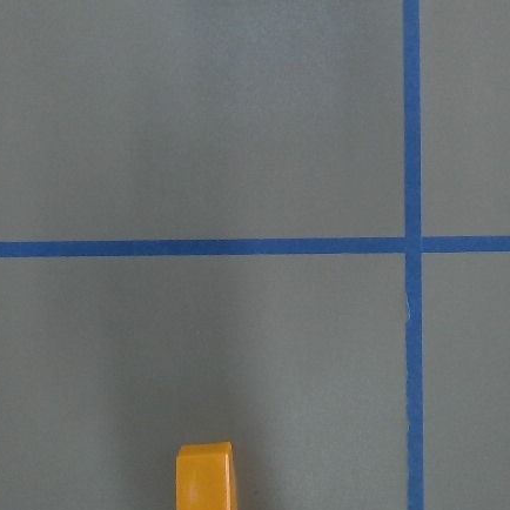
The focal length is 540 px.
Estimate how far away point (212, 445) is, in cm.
33.5
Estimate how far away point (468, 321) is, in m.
0.332
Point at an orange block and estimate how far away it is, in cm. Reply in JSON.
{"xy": [206, 478], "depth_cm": 31.5}
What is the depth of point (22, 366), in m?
0.345
